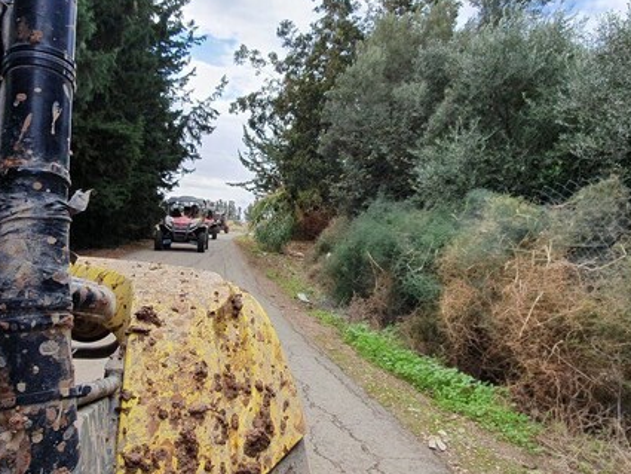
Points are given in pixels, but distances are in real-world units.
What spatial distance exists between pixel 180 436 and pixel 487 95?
11.6 meters

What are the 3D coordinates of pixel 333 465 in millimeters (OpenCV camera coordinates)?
(143, 1879, 4639)

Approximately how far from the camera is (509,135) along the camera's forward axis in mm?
11305

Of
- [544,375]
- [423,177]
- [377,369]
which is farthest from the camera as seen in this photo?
[423,177]

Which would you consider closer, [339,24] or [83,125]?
[83,125]

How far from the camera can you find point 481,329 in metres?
7.21

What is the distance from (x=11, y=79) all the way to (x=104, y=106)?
17096 millimetres

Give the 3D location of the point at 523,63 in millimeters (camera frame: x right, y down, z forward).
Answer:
(4215, -3545, 11170)

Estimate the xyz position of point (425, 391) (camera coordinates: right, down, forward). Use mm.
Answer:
(1326, 1858, 6805)

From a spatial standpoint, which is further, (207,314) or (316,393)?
(316,393)

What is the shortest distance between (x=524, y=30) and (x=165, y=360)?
12413 millimetres

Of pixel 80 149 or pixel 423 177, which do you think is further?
pixel 80 149

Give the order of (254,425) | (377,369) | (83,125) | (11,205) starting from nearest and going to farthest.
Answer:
(11,205)
(254,425)
(377,369)
(83,125)

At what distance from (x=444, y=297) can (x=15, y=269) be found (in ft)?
23.7

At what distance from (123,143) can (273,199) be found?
9379 mm

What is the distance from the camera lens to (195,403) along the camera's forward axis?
4.36 ft

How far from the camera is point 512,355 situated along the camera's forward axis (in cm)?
661

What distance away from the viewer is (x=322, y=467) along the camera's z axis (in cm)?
458

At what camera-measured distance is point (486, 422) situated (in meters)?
5.86

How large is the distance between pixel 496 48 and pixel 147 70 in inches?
478

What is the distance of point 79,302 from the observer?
100 centimetres

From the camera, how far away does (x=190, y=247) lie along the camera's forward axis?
22943 millimetres

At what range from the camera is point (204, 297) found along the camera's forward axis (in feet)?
5.19
